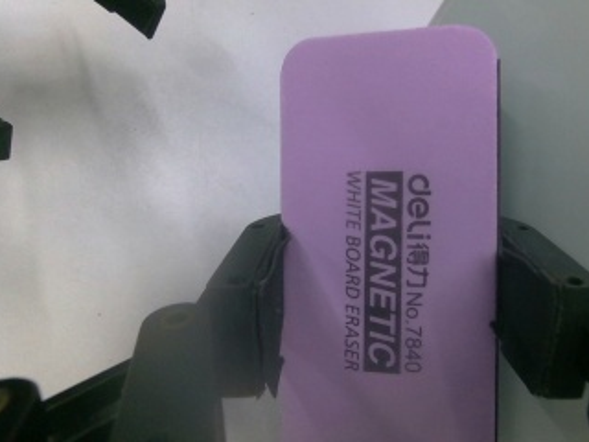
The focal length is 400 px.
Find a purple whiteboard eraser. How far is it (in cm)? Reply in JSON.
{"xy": [391, 93], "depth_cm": 8.1}
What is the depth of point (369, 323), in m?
0.081
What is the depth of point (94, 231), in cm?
17.1
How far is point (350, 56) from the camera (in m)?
0.083
